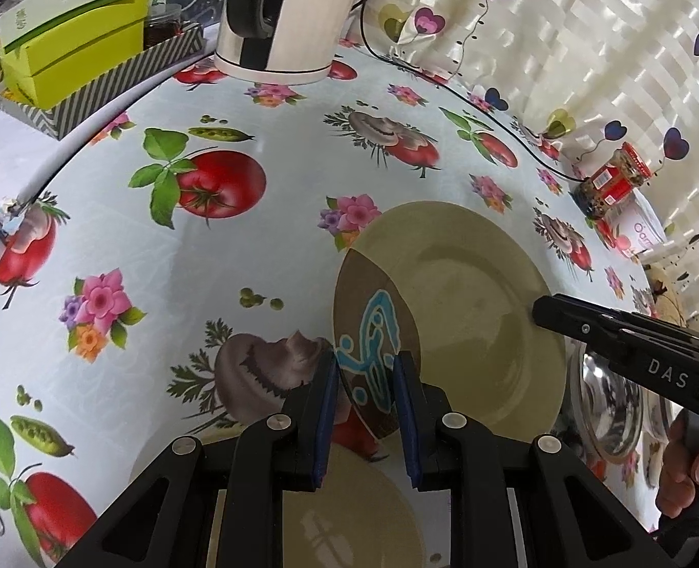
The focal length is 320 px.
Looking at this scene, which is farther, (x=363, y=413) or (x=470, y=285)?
(x=470, y=285)

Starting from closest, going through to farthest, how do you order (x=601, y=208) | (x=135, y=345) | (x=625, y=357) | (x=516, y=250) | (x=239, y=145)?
(x=625, y=357) < (x=135, y=345) < (x=516, y=250) < (x=239, y=145) < (x=601, y=208)

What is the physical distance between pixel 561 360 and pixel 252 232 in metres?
0.207

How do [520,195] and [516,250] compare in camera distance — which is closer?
[516,250]

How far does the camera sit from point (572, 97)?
0.353m

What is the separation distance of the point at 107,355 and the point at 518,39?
557mm

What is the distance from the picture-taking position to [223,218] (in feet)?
0.619

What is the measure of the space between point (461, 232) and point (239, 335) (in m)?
0.135

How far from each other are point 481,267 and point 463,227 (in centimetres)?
2.5

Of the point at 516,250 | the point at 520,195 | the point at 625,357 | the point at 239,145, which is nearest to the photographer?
the point at 625,357

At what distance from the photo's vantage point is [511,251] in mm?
176

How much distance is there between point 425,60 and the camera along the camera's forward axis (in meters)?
0.404

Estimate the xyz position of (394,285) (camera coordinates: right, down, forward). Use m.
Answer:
(0.021, 0.000, 0.146)

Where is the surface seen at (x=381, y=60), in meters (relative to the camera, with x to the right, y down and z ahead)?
(0.045, -0.345, 0.396)

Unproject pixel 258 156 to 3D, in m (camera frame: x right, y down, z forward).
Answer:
(-0.071, -0.098, 0.221)

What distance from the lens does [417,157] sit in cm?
28.3

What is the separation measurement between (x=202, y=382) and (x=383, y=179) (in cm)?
20.4

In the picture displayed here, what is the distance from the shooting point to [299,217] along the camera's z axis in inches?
8.14

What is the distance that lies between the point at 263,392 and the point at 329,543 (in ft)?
0.289

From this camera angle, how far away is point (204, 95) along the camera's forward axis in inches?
9.43

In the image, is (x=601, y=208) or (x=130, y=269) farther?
(x=601, y=208)

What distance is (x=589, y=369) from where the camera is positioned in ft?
0.737

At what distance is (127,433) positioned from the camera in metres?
0.117
